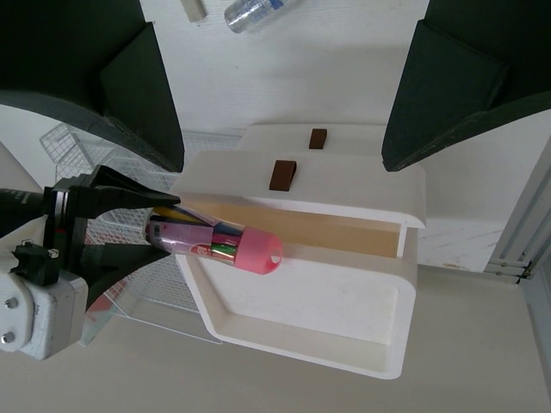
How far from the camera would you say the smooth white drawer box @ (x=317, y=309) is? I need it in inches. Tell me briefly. It's about 16.6 inches away.
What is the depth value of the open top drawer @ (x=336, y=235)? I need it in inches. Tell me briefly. 14.5 inches.
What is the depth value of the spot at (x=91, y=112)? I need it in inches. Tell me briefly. It's roughly 3.1 inches from the lens.
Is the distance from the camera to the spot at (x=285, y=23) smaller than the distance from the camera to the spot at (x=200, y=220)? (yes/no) no
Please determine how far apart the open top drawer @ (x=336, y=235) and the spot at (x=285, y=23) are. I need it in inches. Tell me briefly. My estimate is 10.9 inches.
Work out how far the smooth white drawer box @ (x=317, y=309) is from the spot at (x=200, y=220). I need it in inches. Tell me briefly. It comes to 7.9 inches.
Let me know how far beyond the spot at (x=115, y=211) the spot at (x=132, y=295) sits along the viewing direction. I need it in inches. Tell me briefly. Estimated 7.8 inches.
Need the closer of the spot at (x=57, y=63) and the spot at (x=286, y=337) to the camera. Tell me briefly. The spot at (x=57, y=63) is closer to the camera.
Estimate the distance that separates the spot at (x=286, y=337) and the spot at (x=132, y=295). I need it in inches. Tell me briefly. About 15.6 inches, straight-line.
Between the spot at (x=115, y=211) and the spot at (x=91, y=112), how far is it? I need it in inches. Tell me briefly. I get 18.7 inches.
